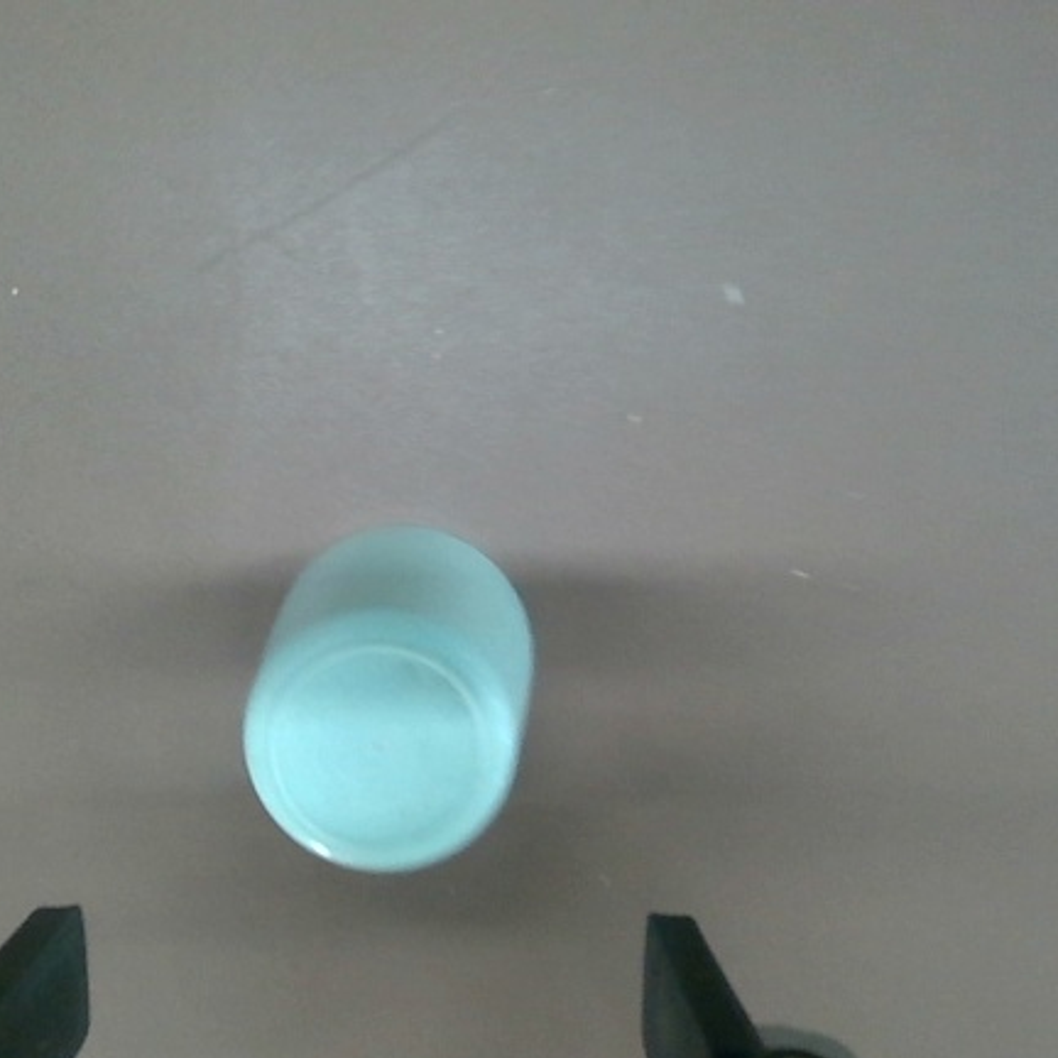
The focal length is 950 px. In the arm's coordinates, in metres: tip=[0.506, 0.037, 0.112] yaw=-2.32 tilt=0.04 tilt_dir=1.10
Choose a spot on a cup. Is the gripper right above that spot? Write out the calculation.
Cup: pixel (388, 721)
Where the gripper would land: (390, 853)
Offset right in the image ≈ 0.000 m
Offset up in the image ≈ 0.029 m
Image right, in the arm's axes = (cos(yaw), sin(yaw)) = (cos(-2.32), sin(-2.32)) = (-0.681, -0.732)
Image up, in the arm's axes = (-sin(yaw), cos(yaw)) = (0.732, -0.681)
Move = offset right × image right + offset up × image up = 0.000 × (-0.681, -0.732) + 0.029 × (0.732, -0.681) = (0.021, -0.020) m
New position = tip + move = (0.506, 0.037) + (0.021, -0.020) = (0.527, 0.017) m
Distance to move = √(0.021² + (-0.020)²) = 0.029 m
Lined up (within 0.02 m)? 0.029 ≥ 0.02, so no
